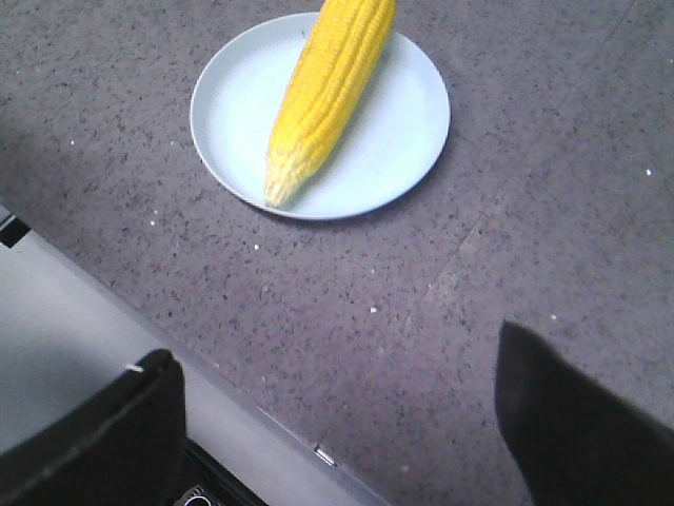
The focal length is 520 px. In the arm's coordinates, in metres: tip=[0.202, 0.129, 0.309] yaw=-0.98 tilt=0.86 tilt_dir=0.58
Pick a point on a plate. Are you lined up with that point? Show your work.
Plate: pixel (394, 137)
Where the gripper would land if lowered vertically: (345, 468)
Error right in the picture: about 0.042 m
Error up in the picture: about 0.222 m
Picture right, in the arm's axes = (cos(yaw), sin(yaw)) = (cos(-0.98), sin(-0.98)) = (0.557, -0.830)
Picture up, in the arm's axes = (-sin(yaw), cos(yaw)) = (0.830, 0.557)
Move = error right * picture right + error up * picture up = 0.042 * (0.557, -0.830) + 0.222 * (0.830, 0.557) = (0.208, 0.089) m
Goal = tip + move = (0.202, 0.129) + (0.208, 0.089) = (0.410, 0.218) m
Distance to move = sqrt(0.208^2 + 0.089^2) = 0.226 m
Lined up (within 0.02 m)? 0.226 >= 0.02, so no
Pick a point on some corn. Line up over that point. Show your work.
Corn: pixel (344, 44)
Where the gripper would land if lowered vertically: (345, 468)
Error right in the picture: about 0.006 m
Error up in the picture: about 0.256 m
Picture right, in the arm's axes = (cos(yaw), sin(yaw)) = (cos(-0.98), sin(-0.98)) = (0.557, -0.830)
Picture up, in the arm's axes = (-sin(yaw), cos(yaw)) = (0.830, 0.557)
Move = error right * picture right + error up * picture up = 0.006 * (0.557, -0.830) + 0.256 * (0.830, 0.557) = (0.216, 0.138) m
Goal = tip + move = (0.202, 0.129) + (0.216, 0.138) = (0.418, 0.267) m
Distance to move = sqrt(0.216^2 + 0.138^2) = 0.256 m
Lined up before the move (within 0.02 m)? 0.256 >= 0.02, so no
